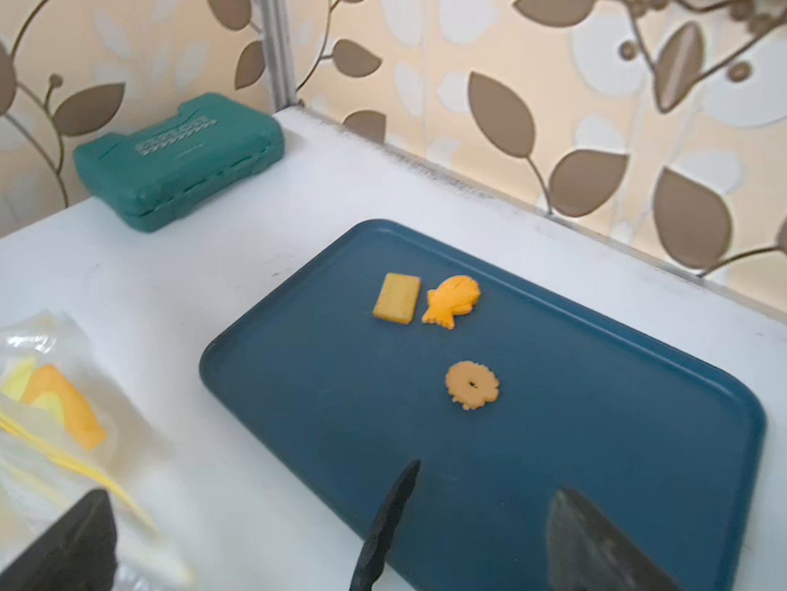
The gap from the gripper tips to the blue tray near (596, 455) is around 32.8 cm.
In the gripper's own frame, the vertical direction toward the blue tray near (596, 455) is down.
